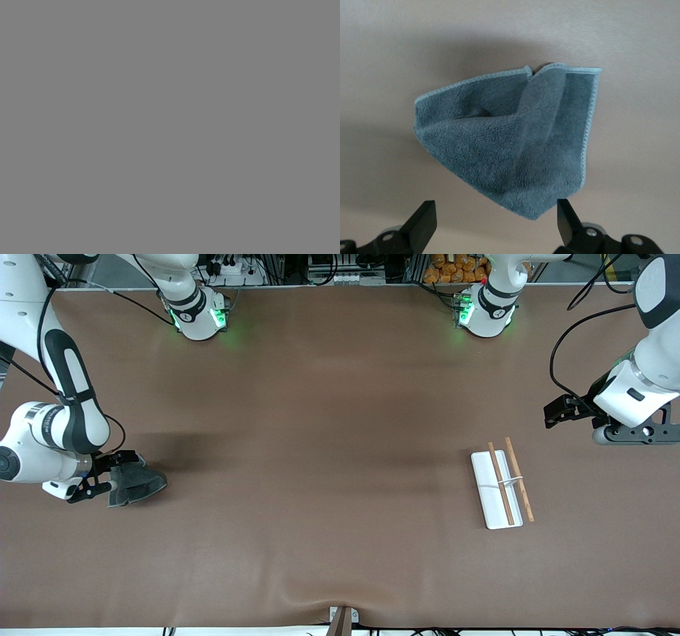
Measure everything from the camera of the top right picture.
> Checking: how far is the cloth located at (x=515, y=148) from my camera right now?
Roughly 17.6 cm
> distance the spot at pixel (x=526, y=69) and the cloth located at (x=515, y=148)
Roughly 7.5 cm
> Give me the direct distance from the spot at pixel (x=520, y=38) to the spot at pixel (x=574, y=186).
Roughly 15.8 cm
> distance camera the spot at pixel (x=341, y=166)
Roughly 25.1 cm
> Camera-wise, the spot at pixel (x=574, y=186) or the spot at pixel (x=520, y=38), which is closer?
The spot at pixel (x=520, y=38)
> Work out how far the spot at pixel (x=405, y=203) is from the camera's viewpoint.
Roughly 26.5 cm
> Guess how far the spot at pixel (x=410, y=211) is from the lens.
Roughly 27.0 cm
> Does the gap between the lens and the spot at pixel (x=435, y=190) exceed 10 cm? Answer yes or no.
Yes
